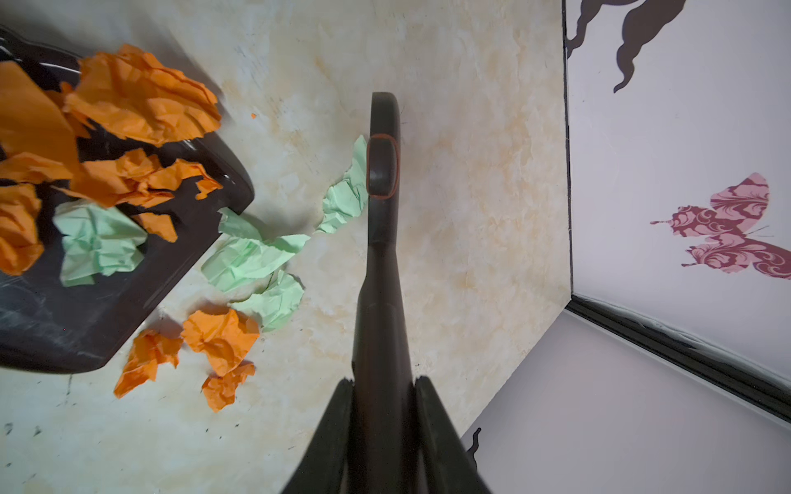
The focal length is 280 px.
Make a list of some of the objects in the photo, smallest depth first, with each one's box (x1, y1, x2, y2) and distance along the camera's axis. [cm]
- crumpled orange paper: [66, 45, 221, 146]; 15.0 cm
- crumpled orange paper: [45, 82, 94, 138]; 15.2 cm
- crumpled orange paper: [59, 148, 222, 208]; 16.9 cm
- crumpled light green paper: [52, 200, 147, 287]; 17.0 cm
- crumpled orange paper: [132, 212, 178, 243]; 19.1 cm
- crumpled orange paper: [114, 329, 182, 398]; 20.3 cm
- crumpled light green paper: [201, 208, 310, 292]; 22.1 cm
- crumpled orange paper: [181, 309, 259, 377]; 23.8 cm
- crumpled orange paper: [202, 363, 255, 412]; 24.2 cm
- crumpled light green paper: [229, 270, 304, 332]; 26.0 cm
- crumpled light green paper: [317, 135, 368, 233]; 27.2 cm

